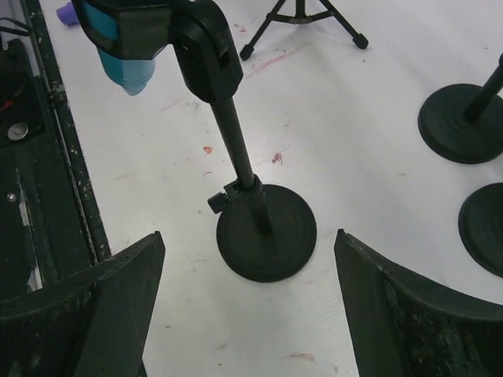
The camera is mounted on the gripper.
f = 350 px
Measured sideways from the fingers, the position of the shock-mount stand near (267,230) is 0.012 m to the right.
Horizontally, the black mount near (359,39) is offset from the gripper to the right.
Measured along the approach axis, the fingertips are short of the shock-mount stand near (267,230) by 0.139 m.
